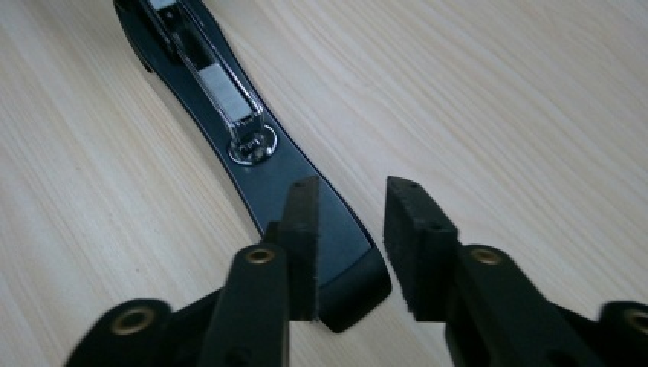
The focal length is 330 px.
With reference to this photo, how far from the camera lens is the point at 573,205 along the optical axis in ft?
0.672

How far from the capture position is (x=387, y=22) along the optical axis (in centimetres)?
23.7

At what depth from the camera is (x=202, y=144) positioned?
19.7cm

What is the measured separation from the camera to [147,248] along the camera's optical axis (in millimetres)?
177

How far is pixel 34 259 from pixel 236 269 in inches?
6.68

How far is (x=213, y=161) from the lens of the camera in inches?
7.67

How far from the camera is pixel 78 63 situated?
0.208 meters

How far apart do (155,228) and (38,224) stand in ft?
0.200

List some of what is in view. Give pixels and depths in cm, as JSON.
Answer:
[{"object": "metal staple channel", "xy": [222, 92], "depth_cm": 16.1}]

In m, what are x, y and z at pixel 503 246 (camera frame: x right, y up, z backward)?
(0.106, -0.037, -0.193)

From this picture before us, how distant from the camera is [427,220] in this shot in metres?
0.077

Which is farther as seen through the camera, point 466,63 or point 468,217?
point 466,63

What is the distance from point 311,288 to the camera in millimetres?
78

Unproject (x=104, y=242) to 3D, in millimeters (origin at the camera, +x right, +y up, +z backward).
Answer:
(-116, -31, -176)

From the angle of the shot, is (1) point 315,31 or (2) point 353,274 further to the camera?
(1) point 315,31

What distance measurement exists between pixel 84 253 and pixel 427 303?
0.178 meters

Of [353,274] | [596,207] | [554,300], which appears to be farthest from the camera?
[596,207]

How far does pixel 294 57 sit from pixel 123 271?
0.164 m
